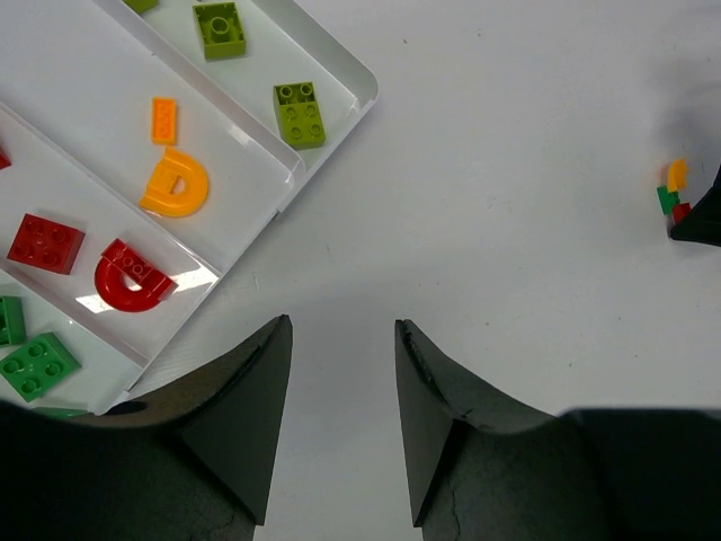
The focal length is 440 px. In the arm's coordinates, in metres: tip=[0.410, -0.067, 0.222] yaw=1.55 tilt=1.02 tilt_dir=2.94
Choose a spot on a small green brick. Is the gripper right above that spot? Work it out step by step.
Small green brick: pixel (219, 25)
Going straight down, the gripper lands at: (276, 323)
Offset right in the picture ~ -0.056 m
Offset up in the picture ~ 0.226 m
Picture right, in the arm's axes = (cos(yaw), sin(yaw)) = (cos(1.55), sin(1.55)) = (0.021, 1.000)
Picture up, in the arm's axes = (-sin(yaw), cos(yaw)) = (-1.000, 0.021)
Move = offset right * picture right + offset up * picture up = -0.056 * (0.021, 1.000) + 0.226 * (-1.000, 0.021) = (-0.227, -0.051) m
Goal = tip + move = (0.410, -0.067) + (-0.227, -0.051) = (0.183, -0.118) m
Length of the move = sqrt((-0.227)**2 + (-0.051)**2) = 0.233 m
Lined up (within 0.02 m)? 0.233 >= 0.02, so no
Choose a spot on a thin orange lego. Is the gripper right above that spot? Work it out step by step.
Thin orange lego: pixel (163, 129)
Going straight down, the gripper lands at: (276, 323)
Offset right in the picture ~ -0.090 m
Offset up in the picture ~ 0.141 m
Picture right, in the arm's axes = (cos(yaw), sin(yaw)) = (cos(1.55), sin(1.55)) = (0.021, 1.000)
Picture up, in the arm's axes = (-sin(yaw), cos(yaw)) = (-1.000, 0.021)
Move = offset right * picture right + offset up * picture up = -0.090 * (0.021, 1.000) + 0.141 * (-1.000, 0.021) = (-0.143, -0.087) m
Goal = tip + move = (0.410, -0.067) + (-0.143, -0.087) = (0.267, -0.154) m
Length of the move = sqrt((-0.143)**2 + (-0.087)**2) = 0.167 m
Lined up (within 0.02 m)? 0.167 >= 0.02, so no
